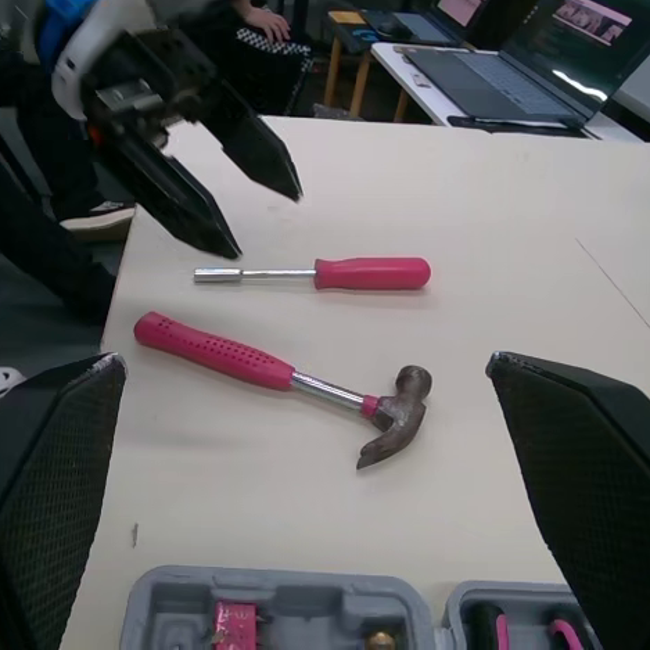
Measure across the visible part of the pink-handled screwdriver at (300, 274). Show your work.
Real size ≈ 17.1 cm
Edges: (194, 274), (430, 274)
Size in the image = 430 - 194 = 236 px
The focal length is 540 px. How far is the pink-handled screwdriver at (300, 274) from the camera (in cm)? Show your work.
Distance from the camera = focal length × real size / size in the image = 540 × 17.1 / 236 = 39.1 cm
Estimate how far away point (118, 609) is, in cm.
22.7
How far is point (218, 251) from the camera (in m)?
0.255
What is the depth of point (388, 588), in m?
0.218
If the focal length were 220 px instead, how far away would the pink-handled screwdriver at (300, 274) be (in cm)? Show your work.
Distance from the camera = focal length × real size / size in the image = 220 × 17.1 / 236 = 15.9 cm
